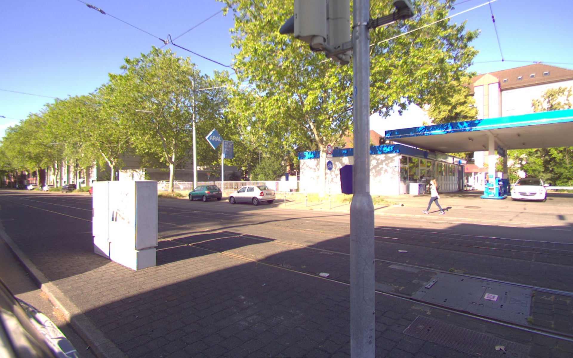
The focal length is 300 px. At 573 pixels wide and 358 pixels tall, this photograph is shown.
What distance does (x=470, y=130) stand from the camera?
19471 millimetres

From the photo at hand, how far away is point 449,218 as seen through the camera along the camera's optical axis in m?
13.0

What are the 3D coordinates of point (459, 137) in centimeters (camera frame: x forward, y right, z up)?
(2263, 1348, 301)

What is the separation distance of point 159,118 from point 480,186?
43060 millimetres

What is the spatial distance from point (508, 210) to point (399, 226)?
9.52 metres

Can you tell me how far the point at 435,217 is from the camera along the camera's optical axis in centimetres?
1355

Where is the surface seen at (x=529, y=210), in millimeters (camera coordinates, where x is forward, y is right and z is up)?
(14415, 12000, -1508)

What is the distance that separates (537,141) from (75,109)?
54285mm

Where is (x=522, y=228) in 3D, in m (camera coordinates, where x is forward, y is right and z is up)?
(9.31, 7.50, -1.53)

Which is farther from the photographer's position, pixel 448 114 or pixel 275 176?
pixel 448 114

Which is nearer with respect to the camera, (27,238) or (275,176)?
(27,238)

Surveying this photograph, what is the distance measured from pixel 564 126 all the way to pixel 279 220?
1963 cm

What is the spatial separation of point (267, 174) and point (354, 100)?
102ft

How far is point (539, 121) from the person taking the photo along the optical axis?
17200mm

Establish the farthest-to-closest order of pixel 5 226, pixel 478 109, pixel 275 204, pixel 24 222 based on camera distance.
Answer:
1. pixel 478 109
2. pixel 275 204
3. pixel 24 222
4. pixel 5 226

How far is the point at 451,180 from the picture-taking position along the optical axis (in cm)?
3564

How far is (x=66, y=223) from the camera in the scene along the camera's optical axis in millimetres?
10784

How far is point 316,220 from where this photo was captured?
10861mm

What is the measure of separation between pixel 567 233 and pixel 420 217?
527 centimetres

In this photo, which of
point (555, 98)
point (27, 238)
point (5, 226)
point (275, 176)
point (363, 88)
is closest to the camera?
point (363, 88)

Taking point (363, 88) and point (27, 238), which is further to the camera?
point (27, 238)

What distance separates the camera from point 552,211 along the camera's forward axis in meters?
13.8

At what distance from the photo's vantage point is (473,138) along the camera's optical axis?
23505mm
